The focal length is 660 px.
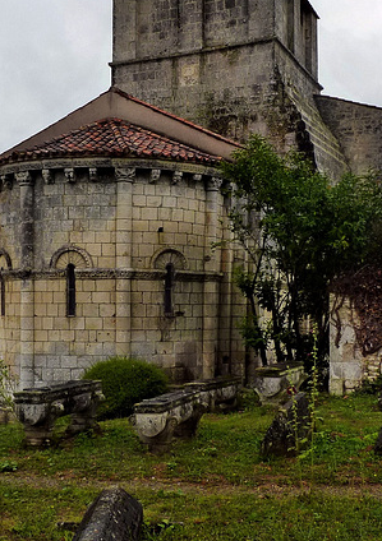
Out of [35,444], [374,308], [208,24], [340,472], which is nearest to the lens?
[340,472]

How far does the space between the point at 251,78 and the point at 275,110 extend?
1.54 m

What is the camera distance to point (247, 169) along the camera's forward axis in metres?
15.0

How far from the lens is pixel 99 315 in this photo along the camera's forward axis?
15.0 meters

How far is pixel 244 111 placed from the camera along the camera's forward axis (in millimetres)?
22082

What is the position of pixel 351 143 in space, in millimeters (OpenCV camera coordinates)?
(6297, -4977, 25479)

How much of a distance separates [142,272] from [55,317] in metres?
2.27

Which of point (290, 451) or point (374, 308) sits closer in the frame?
point (290, 451)

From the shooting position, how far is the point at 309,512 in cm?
692

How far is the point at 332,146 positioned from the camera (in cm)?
2423

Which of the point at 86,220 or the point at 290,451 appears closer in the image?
the point at 290,451

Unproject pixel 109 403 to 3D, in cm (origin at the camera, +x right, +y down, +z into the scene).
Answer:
(-163, 266, 1323)

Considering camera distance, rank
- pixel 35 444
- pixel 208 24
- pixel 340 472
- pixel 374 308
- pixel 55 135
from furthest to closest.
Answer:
pixel 208 24 → pixel 55 135 → pixel 374 308 → pixel 35 444 → pixel 340 472

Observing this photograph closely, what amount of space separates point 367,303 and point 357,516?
8.56 m

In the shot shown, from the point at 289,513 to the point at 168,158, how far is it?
9700mm

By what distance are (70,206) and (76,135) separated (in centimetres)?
210

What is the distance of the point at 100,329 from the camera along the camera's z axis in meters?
15.0

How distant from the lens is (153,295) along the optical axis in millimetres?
15339

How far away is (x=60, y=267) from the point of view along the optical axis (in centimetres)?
1527

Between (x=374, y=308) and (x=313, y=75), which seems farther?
(x=313, y=75)

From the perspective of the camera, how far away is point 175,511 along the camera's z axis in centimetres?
718

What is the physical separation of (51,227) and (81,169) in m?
1.56

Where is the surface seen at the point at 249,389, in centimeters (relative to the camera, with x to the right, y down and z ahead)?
(146, 296, 1646)
